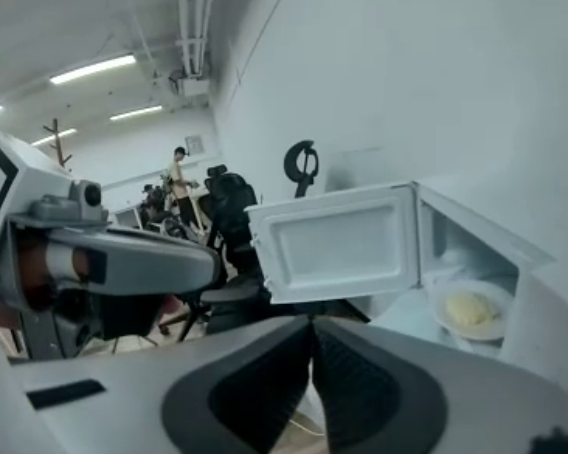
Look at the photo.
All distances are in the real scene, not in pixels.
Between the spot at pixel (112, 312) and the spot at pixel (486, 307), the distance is 46.5 cm.
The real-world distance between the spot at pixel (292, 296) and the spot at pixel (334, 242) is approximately 17.4 cm.
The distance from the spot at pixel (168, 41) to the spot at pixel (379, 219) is 408.0 cm.
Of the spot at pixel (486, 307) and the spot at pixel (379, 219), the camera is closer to the spot at pixel (486, 307).
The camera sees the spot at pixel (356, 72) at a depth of 80.2 cm.
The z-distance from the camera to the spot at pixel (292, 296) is 55.5 cm.
